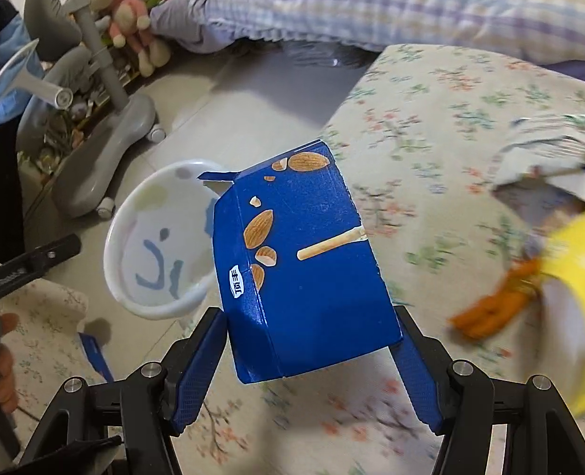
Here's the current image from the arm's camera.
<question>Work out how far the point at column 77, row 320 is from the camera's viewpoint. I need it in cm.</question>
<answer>Approximately 52.7 centimeters.</answer>
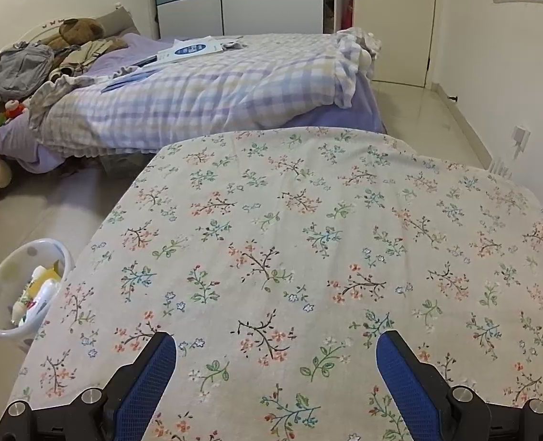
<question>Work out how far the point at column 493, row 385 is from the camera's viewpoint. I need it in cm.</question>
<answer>Approximately 18.1 centimeters.</answer>
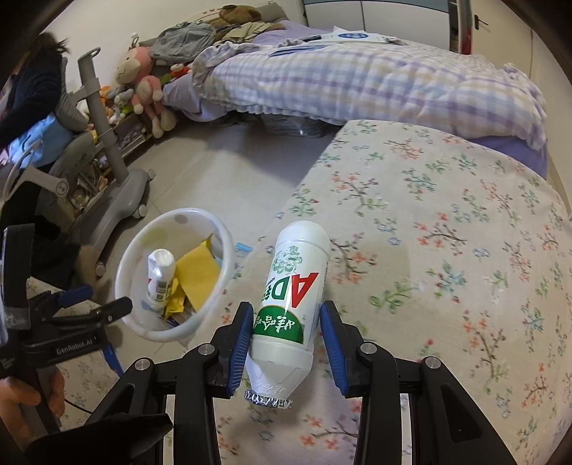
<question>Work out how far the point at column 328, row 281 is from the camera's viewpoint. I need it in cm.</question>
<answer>Approximately 18.4 centimeters.</answer>
